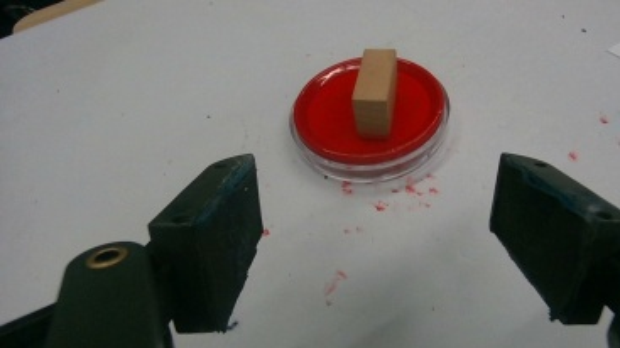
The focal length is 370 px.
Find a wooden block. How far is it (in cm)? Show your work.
Pixel: (375, 92)
Endpoints: (369, 138), (379, 49)
Span in the image = √((379 − 369)² + (138 − 49)²) = 90 px
Real span ≈ 4.1 cm
Depth = focal length × real span / span in the image = 370 × 4.1 / 90 = 16.9 cm
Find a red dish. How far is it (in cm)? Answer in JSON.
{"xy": [325, 117], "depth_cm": 18.5}
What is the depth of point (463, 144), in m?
0.18
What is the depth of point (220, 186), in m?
0.09
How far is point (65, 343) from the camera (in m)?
0.05
